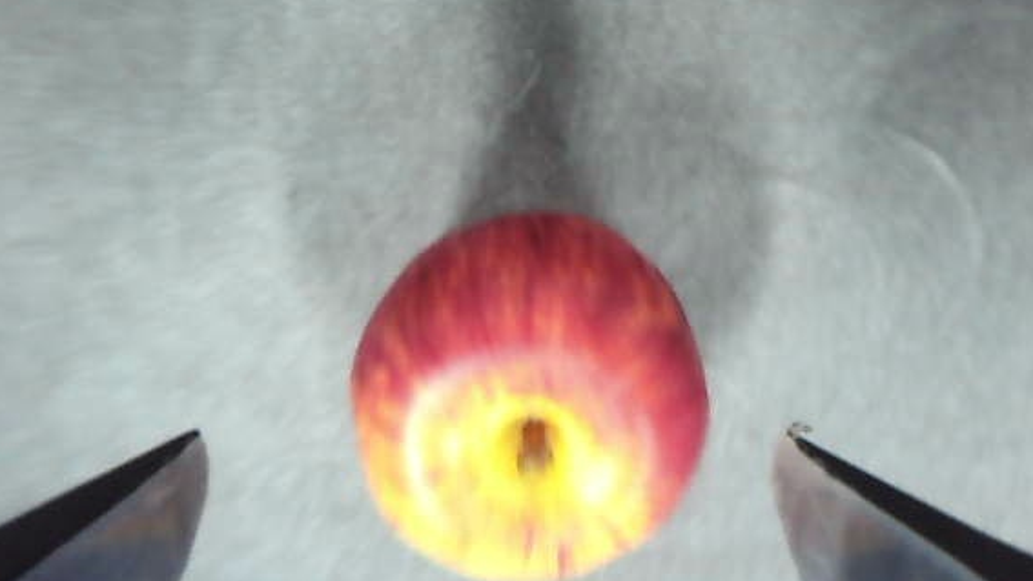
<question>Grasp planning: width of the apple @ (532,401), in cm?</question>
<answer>approx. 6.9 cm</answer>
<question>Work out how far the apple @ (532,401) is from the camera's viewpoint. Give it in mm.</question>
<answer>approx. 151 mm</answer>
